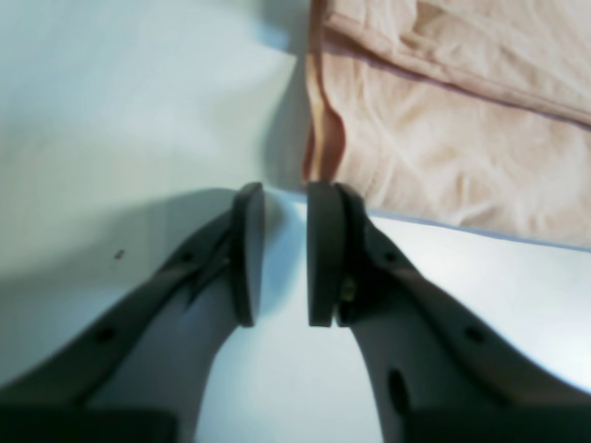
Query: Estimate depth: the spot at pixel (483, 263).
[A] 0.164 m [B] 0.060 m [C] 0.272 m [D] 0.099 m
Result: A
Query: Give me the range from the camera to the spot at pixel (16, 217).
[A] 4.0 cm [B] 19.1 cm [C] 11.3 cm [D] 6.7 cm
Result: C
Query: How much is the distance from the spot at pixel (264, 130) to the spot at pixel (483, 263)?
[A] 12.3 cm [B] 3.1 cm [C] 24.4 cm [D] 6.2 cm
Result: A
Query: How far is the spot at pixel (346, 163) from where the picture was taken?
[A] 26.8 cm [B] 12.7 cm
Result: B
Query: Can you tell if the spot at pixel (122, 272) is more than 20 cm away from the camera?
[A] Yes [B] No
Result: B
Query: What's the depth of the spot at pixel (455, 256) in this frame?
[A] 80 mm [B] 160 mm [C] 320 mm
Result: B
